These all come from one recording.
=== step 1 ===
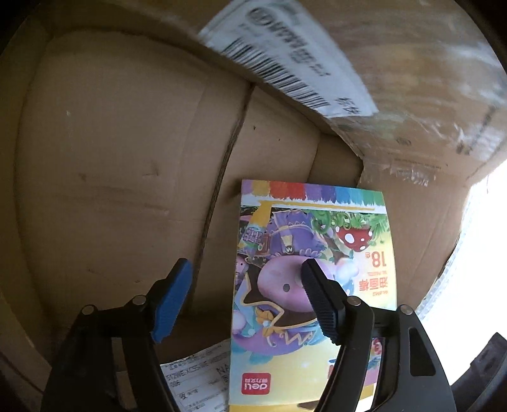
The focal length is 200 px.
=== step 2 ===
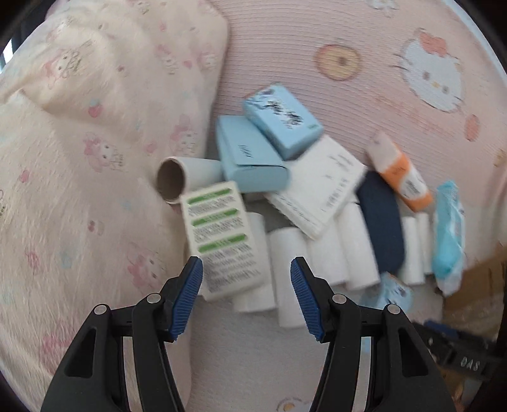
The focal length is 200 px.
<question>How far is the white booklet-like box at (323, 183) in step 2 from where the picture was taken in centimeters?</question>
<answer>20 cm</answer>
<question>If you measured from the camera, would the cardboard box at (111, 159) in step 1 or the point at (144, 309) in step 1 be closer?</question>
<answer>the point at (144, 309) in step 1</answer>
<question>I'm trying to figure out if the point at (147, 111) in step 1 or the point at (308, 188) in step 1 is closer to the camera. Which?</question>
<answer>the point at (147, 111) in step 1</answer>
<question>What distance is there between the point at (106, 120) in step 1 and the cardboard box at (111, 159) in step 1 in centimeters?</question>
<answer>2 cm</answer>
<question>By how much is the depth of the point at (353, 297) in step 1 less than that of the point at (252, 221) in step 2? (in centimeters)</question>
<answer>12 cm</answer>
